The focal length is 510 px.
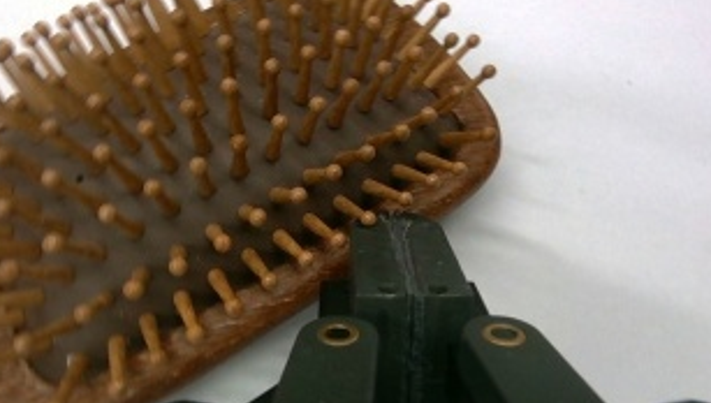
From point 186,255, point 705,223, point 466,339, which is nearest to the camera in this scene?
point 466,339

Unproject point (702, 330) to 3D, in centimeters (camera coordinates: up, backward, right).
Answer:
(-3.1, -12.0, 8.4)

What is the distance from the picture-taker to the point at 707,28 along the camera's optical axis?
6.32 inches

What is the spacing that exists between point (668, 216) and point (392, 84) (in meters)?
0.083

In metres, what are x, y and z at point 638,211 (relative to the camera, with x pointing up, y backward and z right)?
(-0.003, -0.133, 0.074)

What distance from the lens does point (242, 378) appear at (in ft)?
0.308

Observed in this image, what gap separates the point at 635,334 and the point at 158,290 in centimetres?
10.8

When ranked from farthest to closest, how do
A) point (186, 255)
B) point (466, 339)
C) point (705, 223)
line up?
point (705, 223), point (186, 255), point (466, 339)

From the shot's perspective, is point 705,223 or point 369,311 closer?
point 369,311

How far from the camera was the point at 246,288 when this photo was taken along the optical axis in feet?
0.303

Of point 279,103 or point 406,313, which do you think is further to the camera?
point 279,103

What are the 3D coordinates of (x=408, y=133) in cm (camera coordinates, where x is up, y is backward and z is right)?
(1.4, -10.4, 1.1)

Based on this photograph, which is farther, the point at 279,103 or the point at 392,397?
the point at 279,103

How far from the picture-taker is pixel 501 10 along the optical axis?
0.162 m

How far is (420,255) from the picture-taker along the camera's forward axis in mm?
84

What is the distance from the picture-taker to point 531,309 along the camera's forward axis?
12.0 cm

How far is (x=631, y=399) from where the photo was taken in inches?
4.42

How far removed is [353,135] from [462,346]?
5.2cm

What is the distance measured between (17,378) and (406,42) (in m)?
0.100

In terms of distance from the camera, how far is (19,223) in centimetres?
9.1

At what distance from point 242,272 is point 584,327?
82 millimetres

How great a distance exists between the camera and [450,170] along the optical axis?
3.97 inches

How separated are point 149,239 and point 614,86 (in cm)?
13.4
